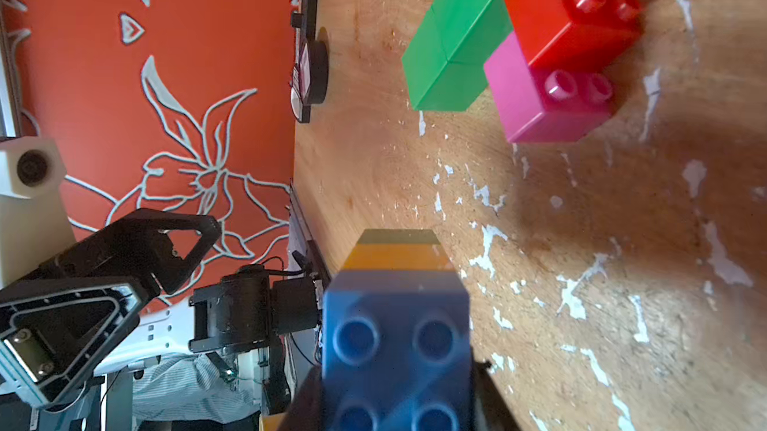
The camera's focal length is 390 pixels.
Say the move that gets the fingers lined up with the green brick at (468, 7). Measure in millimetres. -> 27 to the right and 71 up
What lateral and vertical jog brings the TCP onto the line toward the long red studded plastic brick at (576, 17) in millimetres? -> 51 to the right and 73 up
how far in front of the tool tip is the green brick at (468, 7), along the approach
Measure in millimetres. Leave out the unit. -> 106
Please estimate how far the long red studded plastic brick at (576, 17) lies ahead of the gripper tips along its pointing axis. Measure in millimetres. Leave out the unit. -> 58
